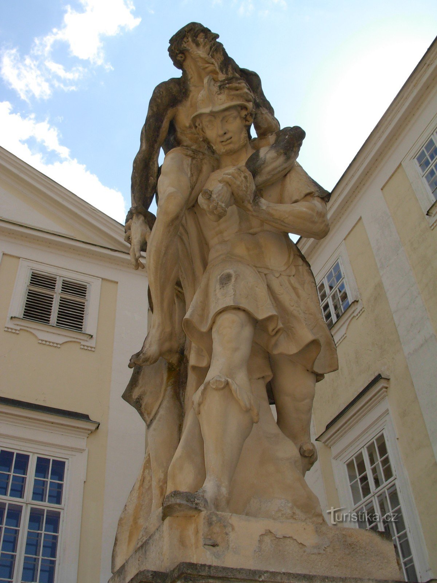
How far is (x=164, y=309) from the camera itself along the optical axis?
11.8 feet

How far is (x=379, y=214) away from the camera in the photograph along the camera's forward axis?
1121 cm

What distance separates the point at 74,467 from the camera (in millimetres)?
9000

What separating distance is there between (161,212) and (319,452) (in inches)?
308

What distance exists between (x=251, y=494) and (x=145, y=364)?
913 millimetres

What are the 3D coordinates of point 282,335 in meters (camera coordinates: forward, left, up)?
(3.39, -0.33, -0.23)

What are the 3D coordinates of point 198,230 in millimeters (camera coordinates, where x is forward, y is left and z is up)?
(3881, 116, 355)

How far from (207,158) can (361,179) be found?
8.54 metres

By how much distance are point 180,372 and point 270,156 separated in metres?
1.32

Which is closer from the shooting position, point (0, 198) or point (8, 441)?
point (8, 441)

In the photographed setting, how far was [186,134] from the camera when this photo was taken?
4.18 m

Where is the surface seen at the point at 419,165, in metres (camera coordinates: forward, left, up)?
(10.54, -3.19, 2.00)

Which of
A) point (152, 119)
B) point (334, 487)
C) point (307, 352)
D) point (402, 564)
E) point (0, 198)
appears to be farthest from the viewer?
point (0, 198)

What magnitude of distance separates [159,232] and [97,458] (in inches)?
253

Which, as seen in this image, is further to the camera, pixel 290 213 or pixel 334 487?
pixel 334 487

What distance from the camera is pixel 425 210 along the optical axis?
32.4ft

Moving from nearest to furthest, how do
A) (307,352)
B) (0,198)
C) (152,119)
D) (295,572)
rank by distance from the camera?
(295,572) → (307,352) → (152,119) → (0,198)

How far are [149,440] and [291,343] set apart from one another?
88 centimetres

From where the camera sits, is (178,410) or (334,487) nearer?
(178,410)

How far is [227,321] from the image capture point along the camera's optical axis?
3193 millimetres

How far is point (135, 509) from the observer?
10.7 ft

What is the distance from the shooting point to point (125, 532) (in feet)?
10.4

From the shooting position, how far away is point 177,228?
361 cm
